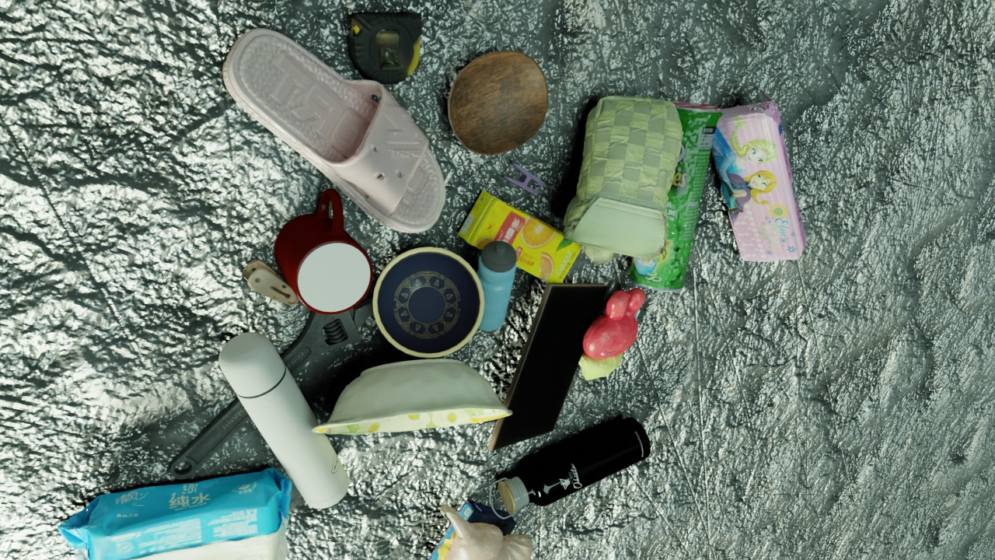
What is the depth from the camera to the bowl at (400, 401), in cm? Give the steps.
Edges: (314, 432), (512, 411)
Actual span across the line of sight ≈ 20.8 cm
Apparent span = √((512 - 314)² + (432 - 411)²) = 199 px
Focal length ≈ 710 px
Depth = focal length × actual span / apparent span = 710 × 20.8 / 199 = 74.2 cm
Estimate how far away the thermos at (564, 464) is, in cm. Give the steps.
Edges: (500, 499), (645, 430)
Actual span across the line of sight ≈ 21.3 cm
Apparent span = √((645 - 500)² + (499 - 430)²) = 161 px
Depth = focal length × actual span / apparent span = 710 × 21.3 / 161 = 93.9 cm
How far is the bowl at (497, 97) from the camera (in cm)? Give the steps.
Edges: (497, 51), (497, 154)
Actual span across the line of sight ≈ 10.5 cm
Apparent span = 154 - 51 = 103 px
Depth = focal length × actual span / apparent span = 710 × 10.5 / 103 = 72.4 cm
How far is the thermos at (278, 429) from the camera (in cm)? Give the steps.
Edges: (235, 336), (335, 503)
Actual span across the line of sight ≈ 19.6 cm
Apparent span = √((335 - 235)² + (503 - 336)²) = 195 px
Depth = focal length × actual span / apparent span = 710 × 19.6 / 195 = 71.4 cm
